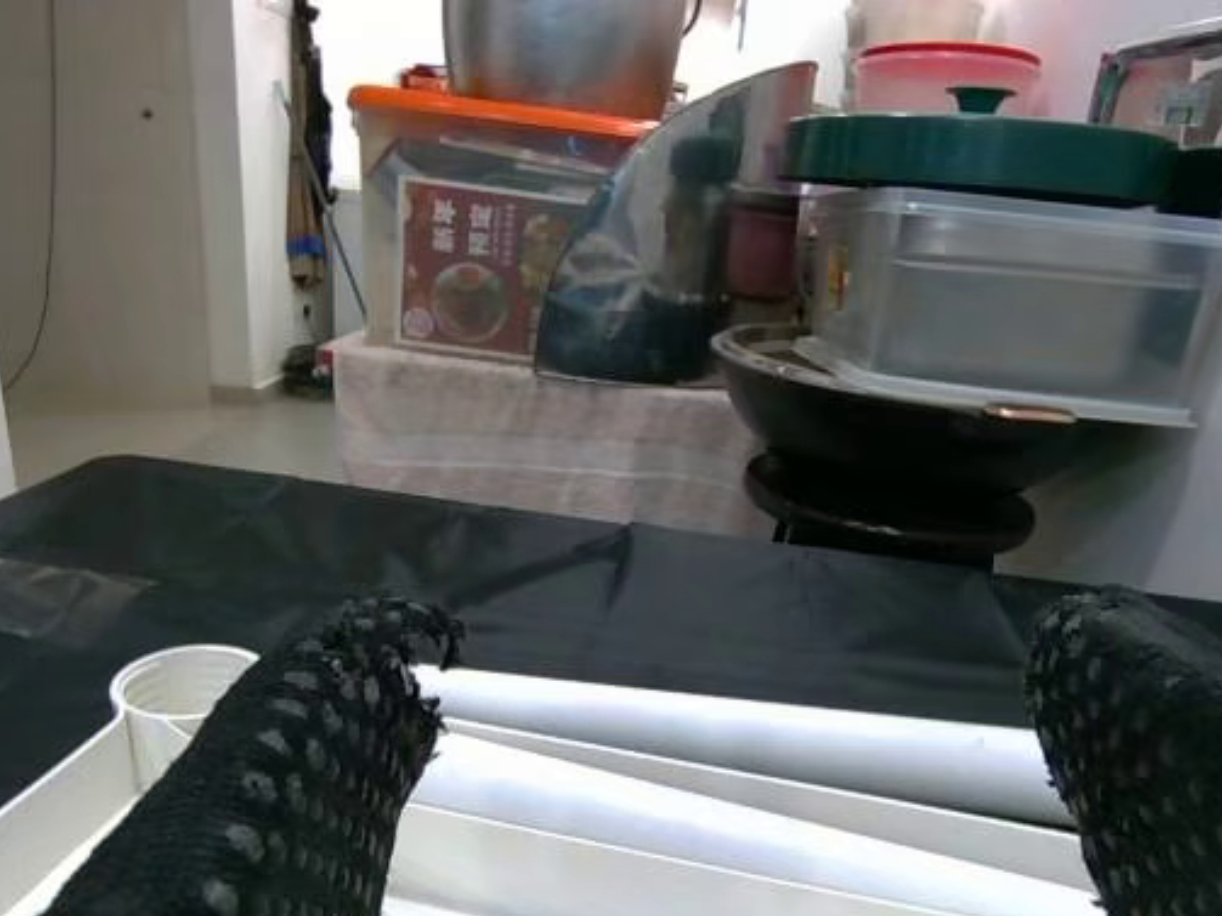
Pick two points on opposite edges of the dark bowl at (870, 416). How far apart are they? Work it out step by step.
Actual span ≈ 29.1 cm
Edge pixels: (722, 369), (1053, 474)
Apparent span = √((1053 − 722)² + (474 − 369)²) = 347 px
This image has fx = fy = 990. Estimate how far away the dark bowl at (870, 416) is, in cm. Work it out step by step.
Distance from the camera = focal length × actual span / apparent span = 990 × 29.1 / 347 = 83.0 cm
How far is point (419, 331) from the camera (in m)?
1.12
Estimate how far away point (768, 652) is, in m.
0.50
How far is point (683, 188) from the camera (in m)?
1.07
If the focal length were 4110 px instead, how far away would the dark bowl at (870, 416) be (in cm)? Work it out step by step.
Distance from the camera = focal length × actual span / apparent span = 4110 × 29.1 / 347 = 344.7 cm
